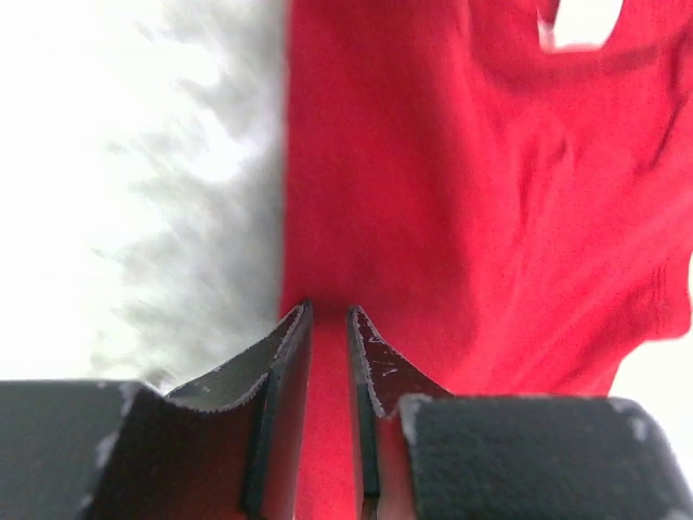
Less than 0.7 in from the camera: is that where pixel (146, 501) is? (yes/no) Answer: No
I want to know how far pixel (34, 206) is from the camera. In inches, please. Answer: About 4.0 in
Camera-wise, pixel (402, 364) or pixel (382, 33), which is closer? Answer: Pixel (402, 364)
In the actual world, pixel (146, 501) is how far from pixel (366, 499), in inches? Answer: About 1.3 in
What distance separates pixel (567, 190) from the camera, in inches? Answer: About 7.2 in
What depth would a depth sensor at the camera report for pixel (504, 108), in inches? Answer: About 5.9 in
